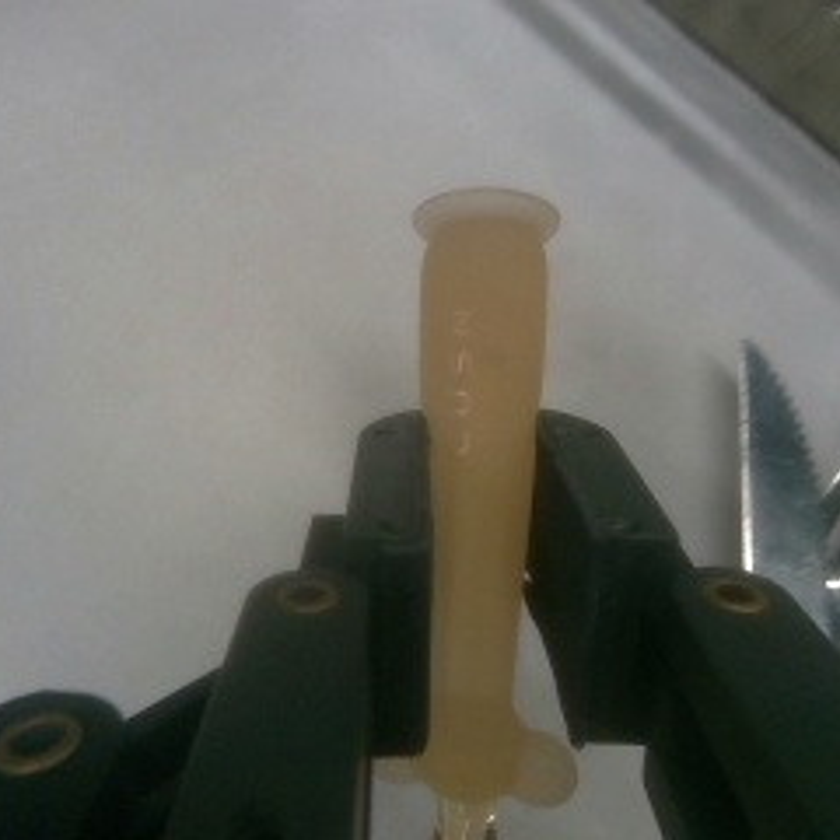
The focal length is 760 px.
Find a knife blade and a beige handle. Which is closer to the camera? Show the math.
Knife blade: at (782, 484), depth ≈ 13.6 cm
Beige handle: at (488, 761), depth ≈ 8.5 cm
Comparison: 8.5 < 13.6
Closer: beige handle
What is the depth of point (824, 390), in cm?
15.1
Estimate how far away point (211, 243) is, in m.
0.17
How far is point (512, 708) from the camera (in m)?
0.09
